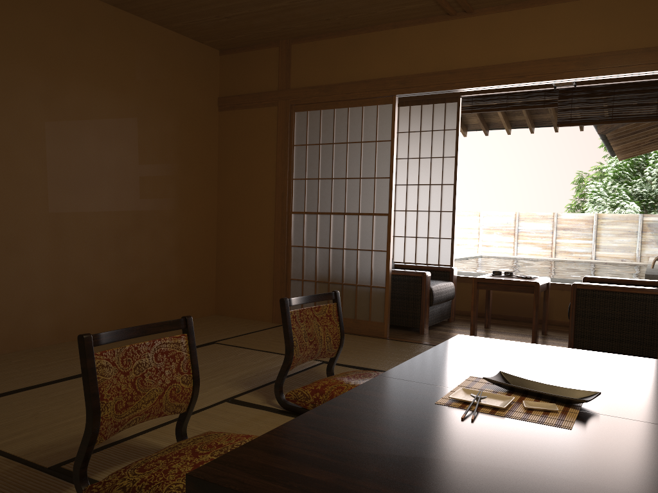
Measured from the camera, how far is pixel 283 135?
5.01 m

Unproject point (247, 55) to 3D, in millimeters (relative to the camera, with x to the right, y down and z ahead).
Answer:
(-746, -1844, 5187)

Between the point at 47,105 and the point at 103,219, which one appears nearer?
the point at 47,105

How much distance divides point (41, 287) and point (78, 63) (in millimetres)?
1612

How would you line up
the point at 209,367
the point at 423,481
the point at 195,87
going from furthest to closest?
1. the point at 195,87
2. the point at 209,367
3. the point at 423,481

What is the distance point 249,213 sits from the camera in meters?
5.24

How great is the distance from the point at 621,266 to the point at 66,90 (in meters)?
9.03

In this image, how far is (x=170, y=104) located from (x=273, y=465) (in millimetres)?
4150

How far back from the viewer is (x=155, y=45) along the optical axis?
4672 millimetres

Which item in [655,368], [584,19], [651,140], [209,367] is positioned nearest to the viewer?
[655,368]

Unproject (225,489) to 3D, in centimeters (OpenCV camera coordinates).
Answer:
(-22, 48, 119)

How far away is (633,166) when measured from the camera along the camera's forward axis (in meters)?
14.5

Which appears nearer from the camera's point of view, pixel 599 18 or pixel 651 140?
pixel 599 18

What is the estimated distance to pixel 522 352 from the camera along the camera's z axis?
102 inches

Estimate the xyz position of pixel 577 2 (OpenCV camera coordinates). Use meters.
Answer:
(1.66, -1.71, 3.81)

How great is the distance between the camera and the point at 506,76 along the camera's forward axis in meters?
4.04

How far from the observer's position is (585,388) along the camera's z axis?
2.02 metres

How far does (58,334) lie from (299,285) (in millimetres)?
5003

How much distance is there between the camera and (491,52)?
13.5ft

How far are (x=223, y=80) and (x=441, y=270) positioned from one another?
2742 millimetres

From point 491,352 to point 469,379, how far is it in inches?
21.0

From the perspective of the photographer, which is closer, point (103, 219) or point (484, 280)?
point (103, 219)

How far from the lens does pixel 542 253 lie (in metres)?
11.4
